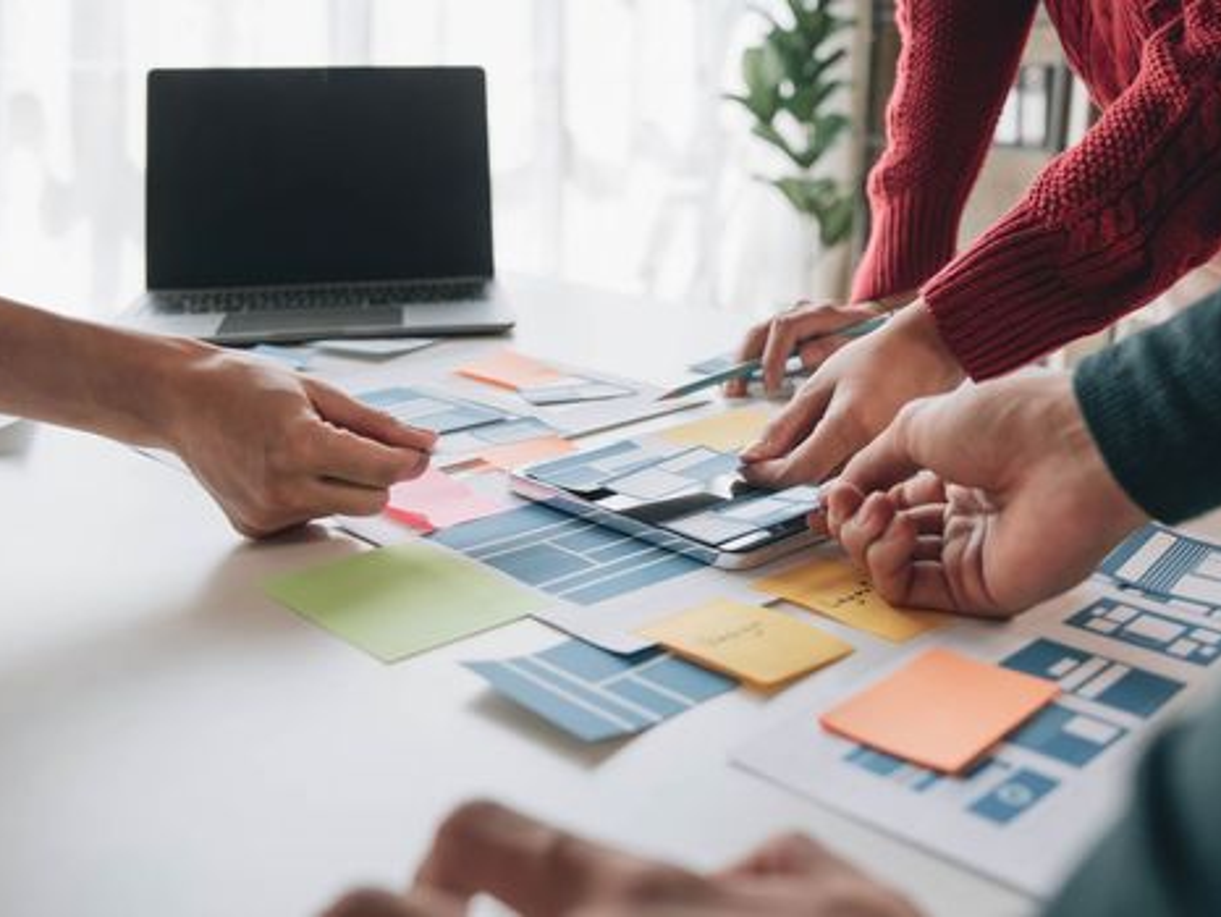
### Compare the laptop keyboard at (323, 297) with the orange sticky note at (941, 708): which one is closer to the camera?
orange sticky note

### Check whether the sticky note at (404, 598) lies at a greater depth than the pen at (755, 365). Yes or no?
No.

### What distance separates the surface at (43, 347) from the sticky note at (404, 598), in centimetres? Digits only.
21.8

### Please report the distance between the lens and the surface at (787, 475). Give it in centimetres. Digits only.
84.9

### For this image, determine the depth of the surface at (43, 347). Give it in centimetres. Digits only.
81.3

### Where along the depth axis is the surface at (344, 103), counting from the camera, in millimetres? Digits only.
1302

